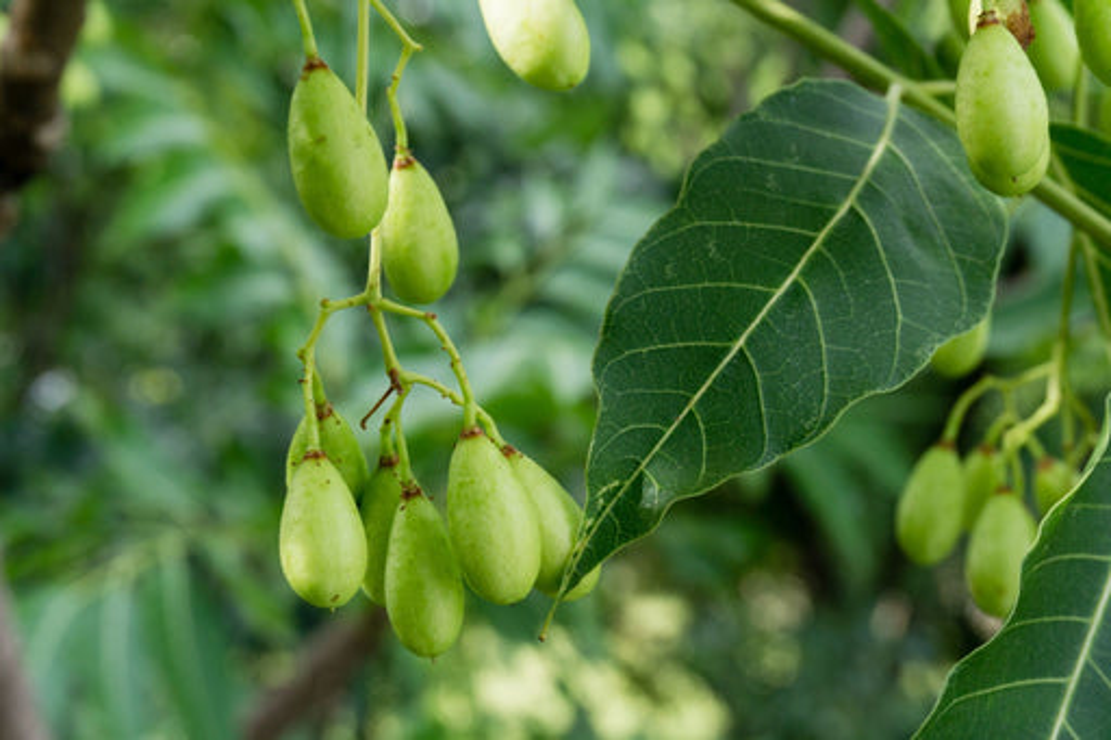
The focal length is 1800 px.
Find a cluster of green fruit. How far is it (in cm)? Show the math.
Position in the image: (415, 534)
Edges: (283, 515), (597, 569)
Size in the image = √((597 − 283)² + (569 − 515)²) = 319 px
True size ≈ 3.4 cm
Depth = focal length × true size ÷ size in the image = 1800 × 3.4 ÷ 319 = 19.2 cm
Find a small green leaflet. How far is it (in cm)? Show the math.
Position in the image: (782, 298)
Edges: (569, 580), (942, 129)
Size in the image = √((942 − 569)² + (580 − 129)²) = 585 px
True size ≈ 6.4 cm
Depth = focal length × true size ÷ size in the image = 1800 × 6.4 ÷ 585 = 19.7 cm
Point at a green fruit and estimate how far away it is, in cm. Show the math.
Position in the image: (335, 155)
Edges: (309, 59), (356, 235)
Size in the image = √((356 − 309)² + (235 − 59)²) = 182 px
True size ≈ 1.9 cm
Depth = focal length × true size ÷ size in the image = 1800 × 1.9 ÷ 182 = 18.8 cm
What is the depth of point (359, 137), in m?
0.19
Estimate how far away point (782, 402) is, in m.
0.19
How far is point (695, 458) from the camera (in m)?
0.19
